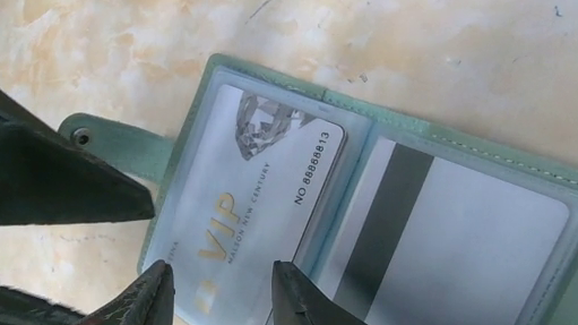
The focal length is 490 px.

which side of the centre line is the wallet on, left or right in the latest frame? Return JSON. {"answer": "right"}
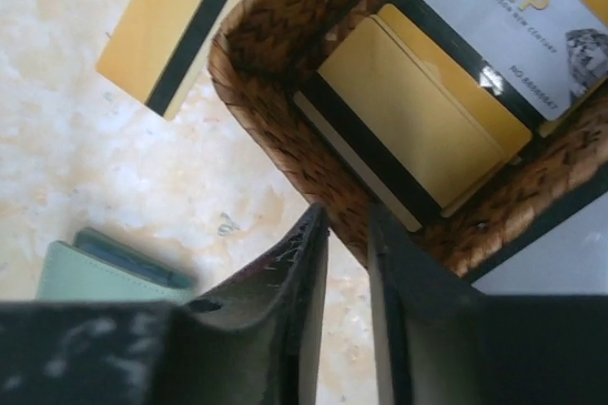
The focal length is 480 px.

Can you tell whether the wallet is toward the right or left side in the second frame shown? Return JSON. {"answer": "left"}
